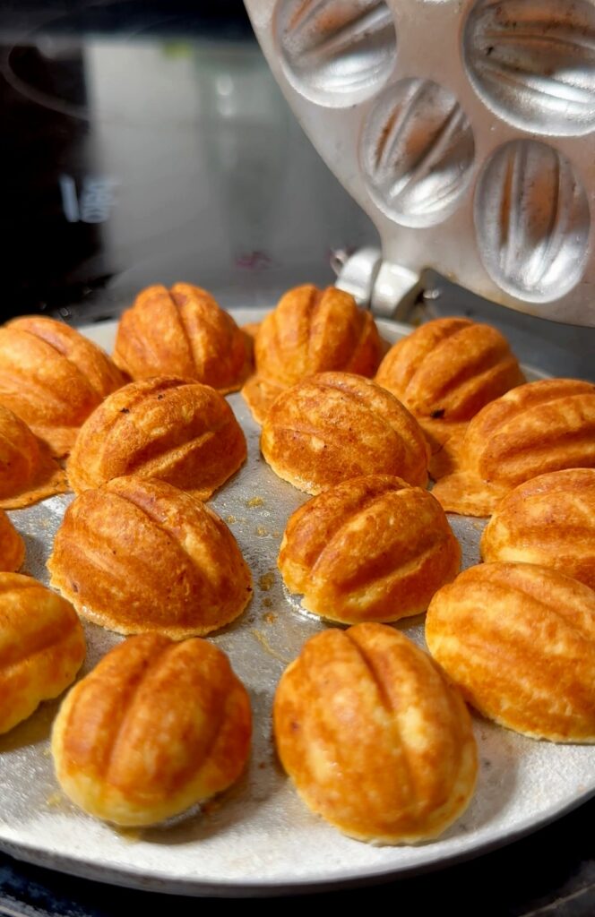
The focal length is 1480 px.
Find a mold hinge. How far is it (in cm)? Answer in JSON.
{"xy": [378, 282], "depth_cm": 36.9}
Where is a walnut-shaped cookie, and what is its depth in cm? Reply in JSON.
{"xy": [375, 735], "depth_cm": 24.6}
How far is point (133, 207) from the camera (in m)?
0.481
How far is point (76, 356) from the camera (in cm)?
33.1
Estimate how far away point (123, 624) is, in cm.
27.8
